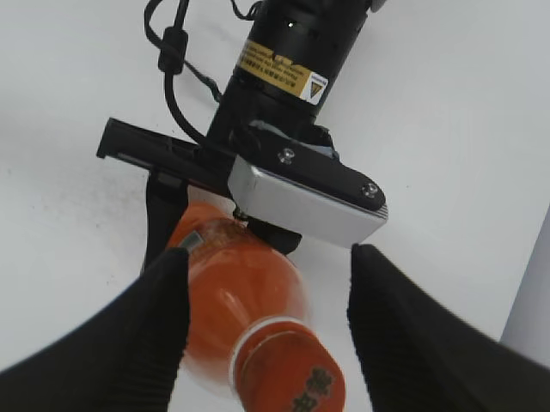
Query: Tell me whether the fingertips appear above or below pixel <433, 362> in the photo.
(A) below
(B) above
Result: B
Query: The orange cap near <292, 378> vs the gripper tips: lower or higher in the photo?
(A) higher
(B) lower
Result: B
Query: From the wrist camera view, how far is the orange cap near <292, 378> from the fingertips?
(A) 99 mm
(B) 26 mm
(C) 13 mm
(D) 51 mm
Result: B
